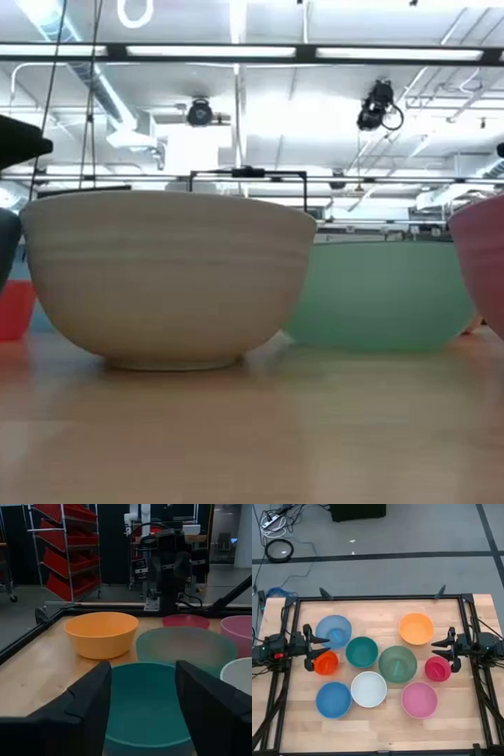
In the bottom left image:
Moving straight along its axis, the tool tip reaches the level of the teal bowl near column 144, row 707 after 166 millimetres.
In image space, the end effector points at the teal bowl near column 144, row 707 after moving down.
